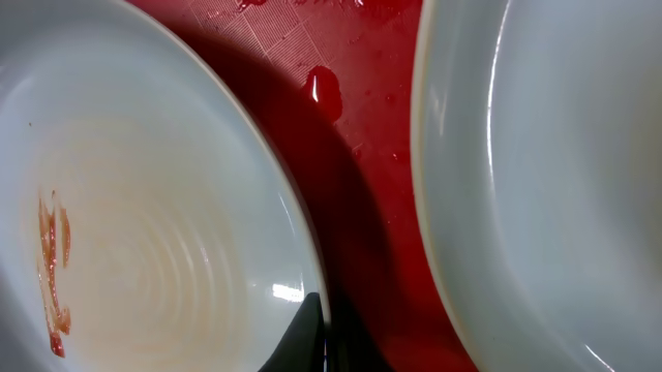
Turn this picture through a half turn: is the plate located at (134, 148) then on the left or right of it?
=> right
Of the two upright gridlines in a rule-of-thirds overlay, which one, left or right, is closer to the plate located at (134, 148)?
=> left
